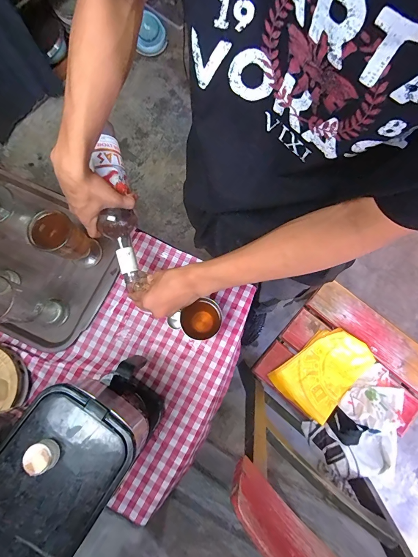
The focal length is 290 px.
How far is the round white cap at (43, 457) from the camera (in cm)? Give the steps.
Edges: (22, 469), (59, 445)
True size ≈ 4.6 cm
Apparent size = √((59 - 22)² + (469 - 445)²) = 44 px
Depth = focal length · true size / apparent size = 290 · 4.6 / 44 = 30.3 cm
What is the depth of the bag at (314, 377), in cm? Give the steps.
Edges: (352, 335), (293, 404)
True size ≈ 24.3 cm
Apparent size = √((352 - 293)² + (404 - 335)²) = 91 px
Depth = focal length · true size / apparent size = 290 · 24.3 / 91 = 77.4 cm
